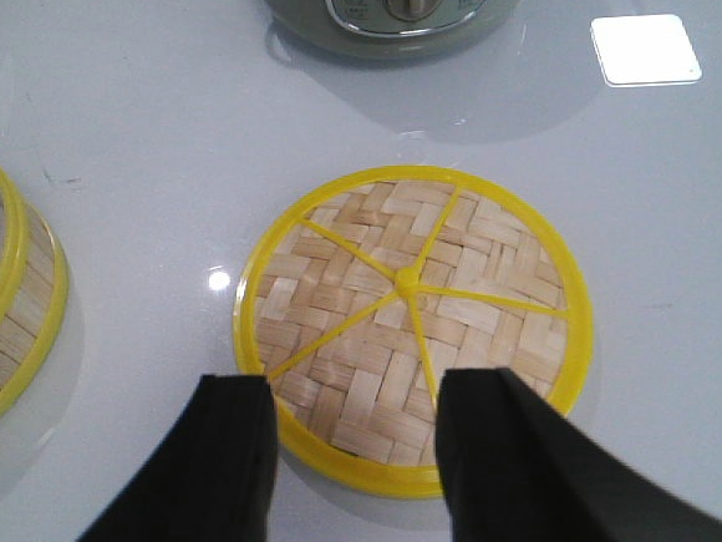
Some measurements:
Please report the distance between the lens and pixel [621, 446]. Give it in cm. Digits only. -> 35.7
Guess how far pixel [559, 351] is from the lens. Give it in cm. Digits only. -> 36.5
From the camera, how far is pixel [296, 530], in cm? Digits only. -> 34.2
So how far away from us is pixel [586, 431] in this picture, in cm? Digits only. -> 36.3
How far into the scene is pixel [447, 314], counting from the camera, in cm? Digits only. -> 36.2
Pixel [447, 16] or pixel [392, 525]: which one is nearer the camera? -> pixel [392, 525]
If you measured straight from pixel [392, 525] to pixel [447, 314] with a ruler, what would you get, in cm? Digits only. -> 11.9
